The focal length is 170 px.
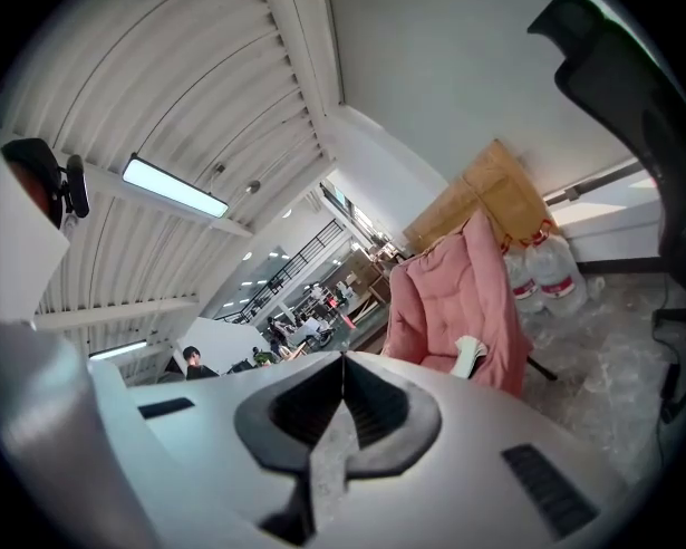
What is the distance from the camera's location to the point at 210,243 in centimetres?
213.7

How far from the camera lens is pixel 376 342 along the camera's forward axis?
2207mm

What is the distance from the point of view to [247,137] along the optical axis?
4.443 ft

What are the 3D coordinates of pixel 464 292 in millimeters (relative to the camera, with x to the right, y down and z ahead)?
(463, 72, 563)

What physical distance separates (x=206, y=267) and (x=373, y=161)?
118.48 inches

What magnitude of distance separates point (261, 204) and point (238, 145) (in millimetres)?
1097

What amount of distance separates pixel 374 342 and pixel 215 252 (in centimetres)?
282.2

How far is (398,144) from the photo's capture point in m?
1.36

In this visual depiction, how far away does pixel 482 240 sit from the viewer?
42.6 centimetres

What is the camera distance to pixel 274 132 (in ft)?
5.02

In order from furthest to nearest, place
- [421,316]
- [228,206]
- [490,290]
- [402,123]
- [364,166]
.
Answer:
[364,166], [228,206], [402,123], [421,316], [490,290]

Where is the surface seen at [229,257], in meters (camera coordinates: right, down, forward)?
(-1.911, -0.283, 2.531)

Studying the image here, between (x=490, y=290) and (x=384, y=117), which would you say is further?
(x=384, y=117)

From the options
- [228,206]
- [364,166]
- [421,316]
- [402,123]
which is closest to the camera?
[421,316]

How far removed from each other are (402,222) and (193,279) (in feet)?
11.65

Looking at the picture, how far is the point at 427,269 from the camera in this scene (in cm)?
71.8

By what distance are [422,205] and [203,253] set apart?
10.127 ft

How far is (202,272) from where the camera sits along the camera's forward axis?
2433 millimetres

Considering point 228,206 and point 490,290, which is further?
point 228,206

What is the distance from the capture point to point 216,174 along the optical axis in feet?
4.73

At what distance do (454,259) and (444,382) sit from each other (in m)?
0.65

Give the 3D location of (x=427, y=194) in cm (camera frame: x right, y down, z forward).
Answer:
(84.4, -79.3, 148.5)

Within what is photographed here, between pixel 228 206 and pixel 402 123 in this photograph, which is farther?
pixel 228 206
